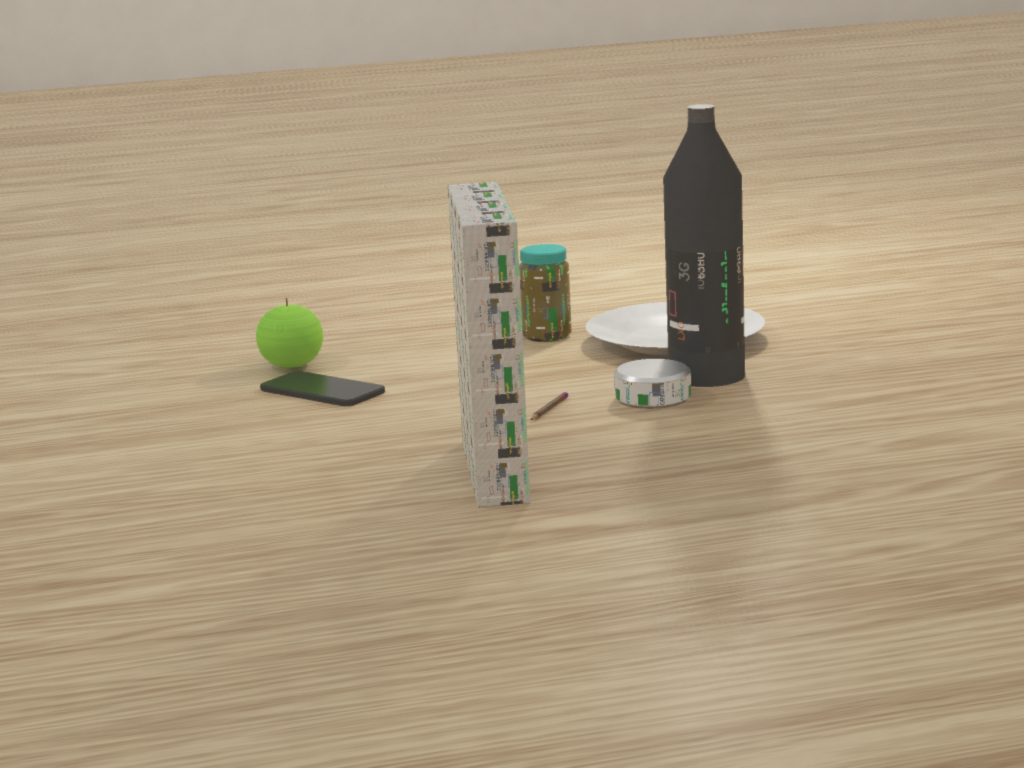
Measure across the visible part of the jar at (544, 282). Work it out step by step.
True size ≈ 11.9 cm
Endpoints: (543, 244), (547, 341)
Size in the image = √((547 - 543)² + (341 - 244)²) = 97 px
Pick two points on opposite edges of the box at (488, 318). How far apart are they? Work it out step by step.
True size ≈ 32.7 cm
Endpoints: (481, 183), (499, 505)
Size in the image = √((499 - 481)² + (505 - 183)²) = 323 px
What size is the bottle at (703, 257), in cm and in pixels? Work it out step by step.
True size ≈ 31.5 cm
Endpoints: (700, 104), (707, 386)
Size in the image = √((707 - 700)² + (386 - 104)²) = 282 px
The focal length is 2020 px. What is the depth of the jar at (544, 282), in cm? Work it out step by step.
Distance = focal length · true size / size in the image = 2020 · 11.9 / 97 = 247.8 cm
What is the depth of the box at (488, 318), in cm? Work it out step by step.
Distance = focal length · true size / size in the image = 2020 · 32.7 / 323 = 204.5 cm
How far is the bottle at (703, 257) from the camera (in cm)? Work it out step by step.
Distance = focal length · true size / size in the image = 2020 · 31.5 / 282 = 225.6 cm
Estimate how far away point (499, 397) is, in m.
1.907
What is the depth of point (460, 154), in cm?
383.0
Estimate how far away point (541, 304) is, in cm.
248.3
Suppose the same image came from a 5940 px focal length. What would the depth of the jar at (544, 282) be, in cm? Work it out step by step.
Distance = focal length · true size / size in the image = 5940 · 11.9 / 97 = 728.7 cm
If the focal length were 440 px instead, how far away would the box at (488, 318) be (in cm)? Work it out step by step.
Distance = focal length · true size / size in the image = 440 · 32.7 / 323 = 44.5 cm
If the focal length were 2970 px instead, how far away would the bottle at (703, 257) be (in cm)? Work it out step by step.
Distance = focal length · true size / size in the image = 2970 · 31.5 / 282 = 331.8 cm
